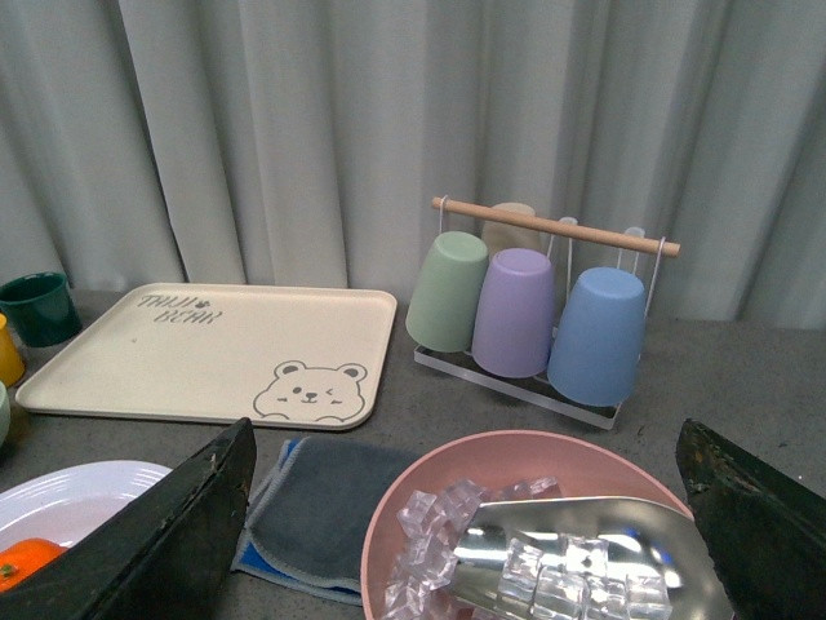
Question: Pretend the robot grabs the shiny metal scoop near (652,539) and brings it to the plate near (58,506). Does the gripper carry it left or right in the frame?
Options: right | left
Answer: left

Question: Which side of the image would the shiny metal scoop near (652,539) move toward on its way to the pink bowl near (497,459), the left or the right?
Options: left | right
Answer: left

